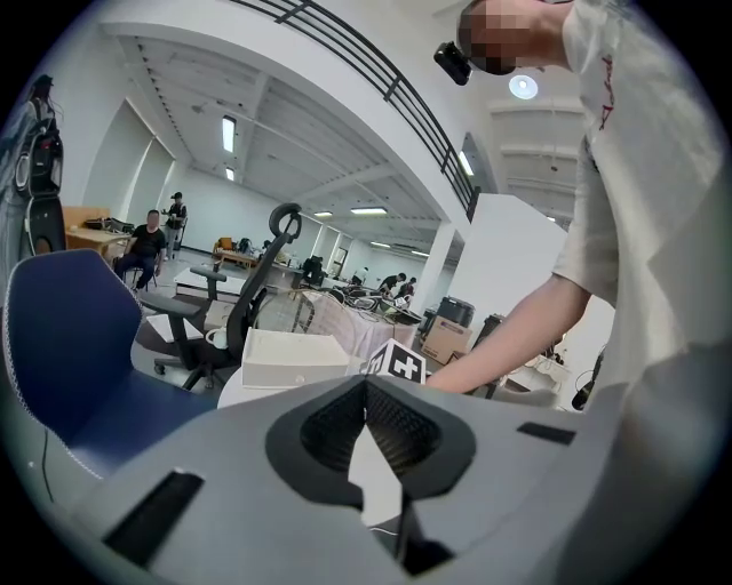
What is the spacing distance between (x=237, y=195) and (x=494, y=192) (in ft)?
27.265

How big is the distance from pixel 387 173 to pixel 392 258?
4.085 metres

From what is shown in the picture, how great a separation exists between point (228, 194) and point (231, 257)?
1.994 metres

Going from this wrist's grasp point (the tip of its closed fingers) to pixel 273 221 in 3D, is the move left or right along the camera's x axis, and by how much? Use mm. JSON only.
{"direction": "left", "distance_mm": 379}

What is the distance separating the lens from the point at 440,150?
2353mm

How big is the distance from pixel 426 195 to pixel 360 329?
7.717 feet

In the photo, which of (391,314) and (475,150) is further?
(475,150)

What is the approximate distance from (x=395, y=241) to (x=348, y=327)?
5159 mm

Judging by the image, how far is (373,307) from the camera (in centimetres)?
136.5

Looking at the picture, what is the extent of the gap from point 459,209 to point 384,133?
7.173ft

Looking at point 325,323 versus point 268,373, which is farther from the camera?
point 325,323

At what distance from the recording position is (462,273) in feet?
11.527

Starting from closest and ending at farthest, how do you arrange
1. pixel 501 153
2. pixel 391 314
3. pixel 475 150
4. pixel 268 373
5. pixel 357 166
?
pixel 268 373 → pixel 391 314 → pixel 357 166 → pixel 475 150 → pixel 501 153

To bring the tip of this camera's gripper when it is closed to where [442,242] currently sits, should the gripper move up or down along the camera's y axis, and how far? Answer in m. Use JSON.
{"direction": "up", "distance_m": 0.997}

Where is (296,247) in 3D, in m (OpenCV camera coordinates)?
(-2.621, -1.718, 6.263)

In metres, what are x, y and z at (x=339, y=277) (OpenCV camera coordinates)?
(-1.016, -0.584, 6.652)

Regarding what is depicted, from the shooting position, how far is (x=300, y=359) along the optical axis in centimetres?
37.0

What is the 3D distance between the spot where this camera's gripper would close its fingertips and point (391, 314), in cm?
128.6

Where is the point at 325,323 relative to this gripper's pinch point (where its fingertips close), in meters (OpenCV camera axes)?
(-0.333, 0.208, 1.270)

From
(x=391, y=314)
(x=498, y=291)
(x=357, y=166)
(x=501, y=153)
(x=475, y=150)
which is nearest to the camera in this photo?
(x=391, y=314)

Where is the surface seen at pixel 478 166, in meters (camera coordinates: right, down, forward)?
(3.311, -3.686, 3.844)

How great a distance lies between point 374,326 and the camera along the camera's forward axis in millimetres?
1105

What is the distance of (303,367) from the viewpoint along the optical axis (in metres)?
0.354

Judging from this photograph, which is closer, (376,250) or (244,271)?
(244,271)

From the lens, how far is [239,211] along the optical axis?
4.512 meters

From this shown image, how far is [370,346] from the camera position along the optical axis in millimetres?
1101

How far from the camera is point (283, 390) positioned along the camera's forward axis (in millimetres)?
343
